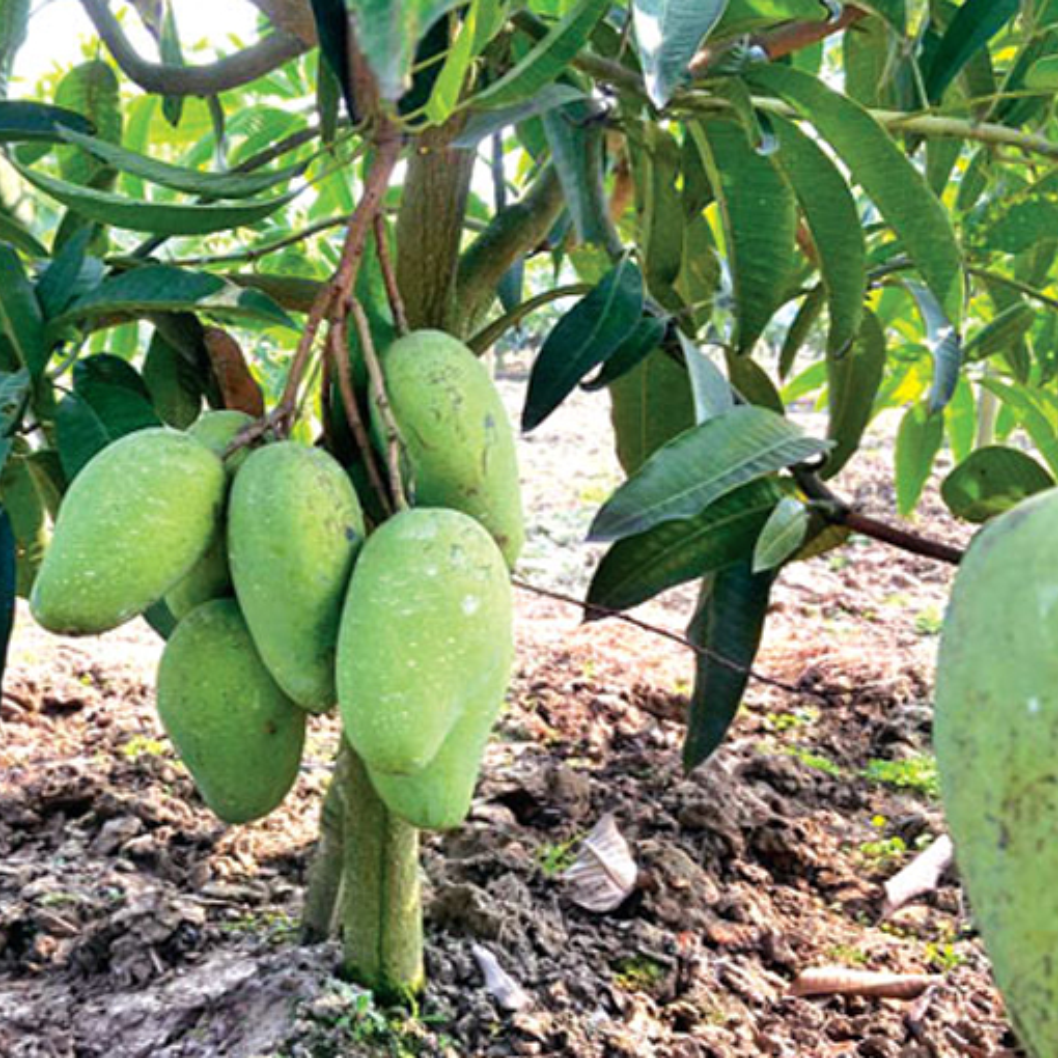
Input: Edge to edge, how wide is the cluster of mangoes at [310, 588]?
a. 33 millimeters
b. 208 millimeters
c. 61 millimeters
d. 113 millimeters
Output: b
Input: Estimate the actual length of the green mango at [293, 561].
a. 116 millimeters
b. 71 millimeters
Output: a
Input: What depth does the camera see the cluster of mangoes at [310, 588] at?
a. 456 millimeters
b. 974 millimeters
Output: b
